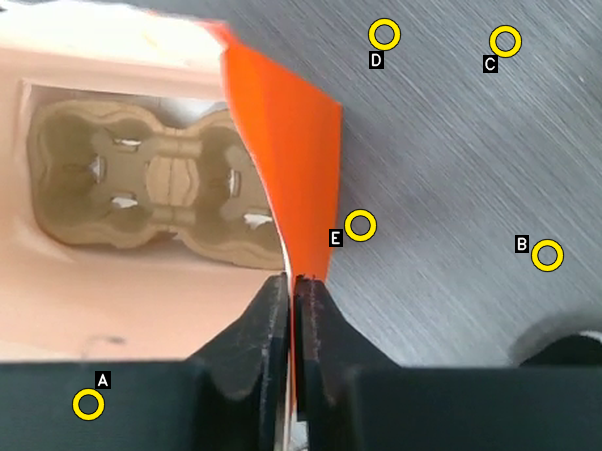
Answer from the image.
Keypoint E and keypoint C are 0.170 metres apart.
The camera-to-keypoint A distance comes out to 0.033 metres.
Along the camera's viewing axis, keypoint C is 0.367 metres out.
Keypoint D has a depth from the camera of 0.380 metres.
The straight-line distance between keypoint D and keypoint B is 0.201 metres.
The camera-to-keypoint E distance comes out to 0.386 metres.
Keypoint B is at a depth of 0.366 metres.
